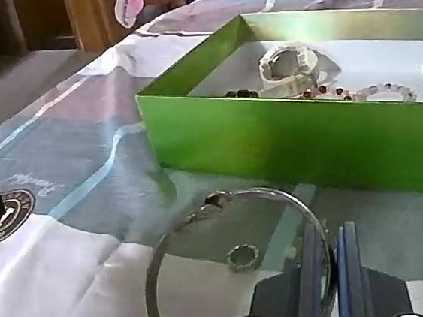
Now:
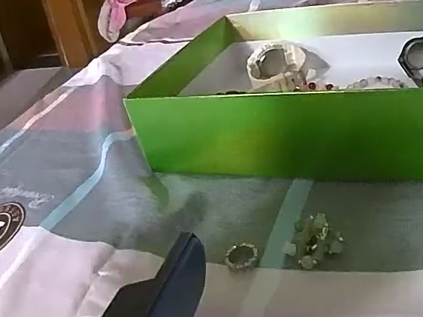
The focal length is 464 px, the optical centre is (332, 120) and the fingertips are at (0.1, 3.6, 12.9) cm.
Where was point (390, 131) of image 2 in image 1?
[395, 141]
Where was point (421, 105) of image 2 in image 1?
out of view
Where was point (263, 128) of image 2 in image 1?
[270, 131]
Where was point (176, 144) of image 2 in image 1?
[185, 141]
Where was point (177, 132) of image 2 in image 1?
[186, 129]
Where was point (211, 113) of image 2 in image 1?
[220, 114]
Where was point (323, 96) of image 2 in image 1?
[330, 103]
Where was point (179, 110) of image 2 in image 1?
[188, 108]
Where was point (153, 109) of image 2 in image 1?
[163, 106]
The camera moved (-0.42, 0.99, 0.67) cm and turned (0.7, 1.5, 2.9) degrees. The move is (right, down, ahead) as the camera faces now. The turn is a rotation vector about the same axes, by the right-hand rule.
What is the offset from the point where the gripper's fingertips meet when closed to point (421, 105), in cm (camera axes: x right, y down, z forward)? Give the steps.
Match in image 1: out of view, so can't triangulate
Estimated depth: about 28.9 cm
Right of the camera = (x - centre x) * depth / focal length = (421 - 332) * 28.9 / 464 = 5.5 cm
Down from the camera = (y - centre y) * depth / focal length = (105 - 120) * 28.9 / 464 = -0.9 cm
Offset = (right, down, depth) - fingertips = (5.5, -0.9, 28.9) - (0.1, 3.6, 12.9) = (5.4, -4.5, 16.0) cm
Between the fingers? no
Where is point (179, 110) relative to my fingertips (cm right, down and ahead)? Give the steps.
Match in image 1: (188, 108)
Lens distortion: too large to triangulate
Estimated depth: about 33.4 cm
Right of the camera: about -11.5 cm
Down from the camera: about -0.8 cm
Offset = (right, down, depth) - fingertips = (-11.5, -0.8, 33.4) - (0.1, 3.6, 12.9) = (-11.6, -4.4, 20.5) cm
Between the fingers? no
